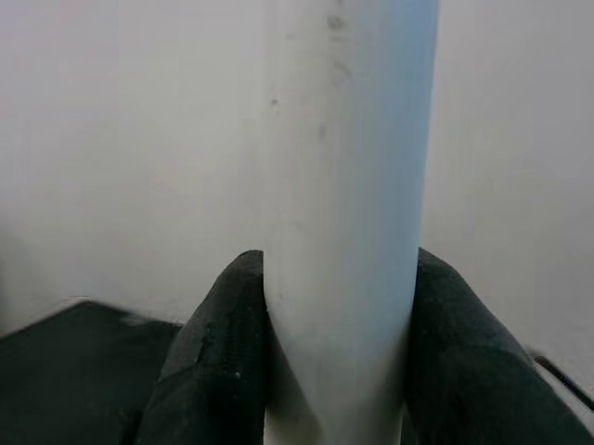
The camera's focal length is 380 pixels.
> Point (x=334, y=429) is how far from the camera?
2.7 in
> Point (x=416, y=85) is how far from the camera?
2.4 in
> Point (x=306, y=353) is how far from the camera?
2.6 in
> Point (x=277, y=331) is how far from the camera?
2.7 in
